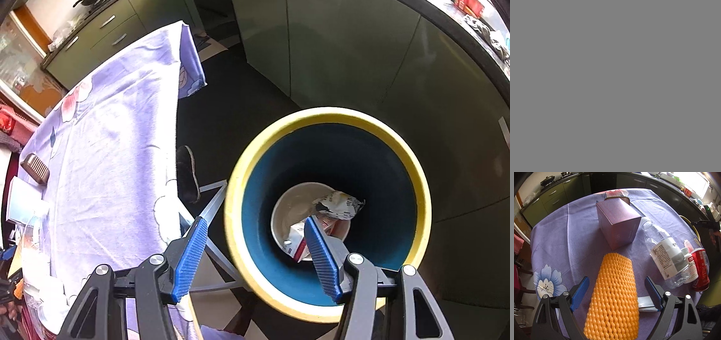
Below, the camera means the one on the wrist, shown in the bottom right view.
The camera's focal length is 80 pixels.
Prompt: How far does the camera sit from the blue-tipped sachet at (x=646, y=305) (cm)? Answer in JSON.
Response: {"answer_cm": 11.0}

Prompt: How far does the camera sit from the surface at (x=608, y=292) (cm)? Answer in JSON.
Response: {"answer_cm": 9.3}

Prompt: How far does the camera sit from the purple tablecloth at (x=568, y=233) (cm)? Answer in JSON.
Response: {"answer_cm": 18.5}

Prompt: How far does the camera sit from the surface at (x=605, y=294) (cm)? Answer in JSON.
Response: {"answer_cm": 9.2}

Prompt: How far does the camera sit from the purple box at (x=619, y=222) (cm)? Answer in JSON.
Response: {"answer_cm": 10.4}

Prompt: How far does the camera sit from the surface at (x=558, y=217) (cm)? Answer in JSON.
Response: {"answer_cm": 20.1}

